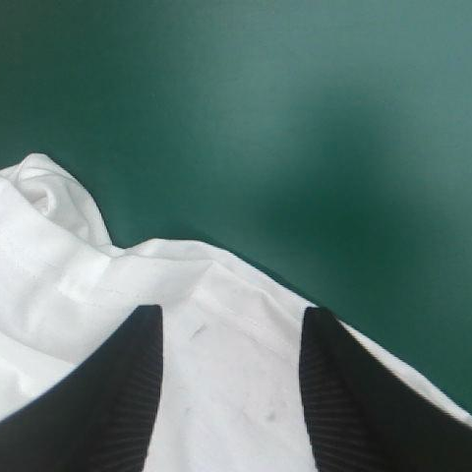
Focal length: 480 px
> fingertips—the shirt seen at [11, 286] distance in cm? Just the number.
13.6
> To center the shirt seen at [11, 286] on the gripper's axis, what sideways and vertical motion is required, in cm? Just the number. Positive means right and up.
-9.7, -3.4
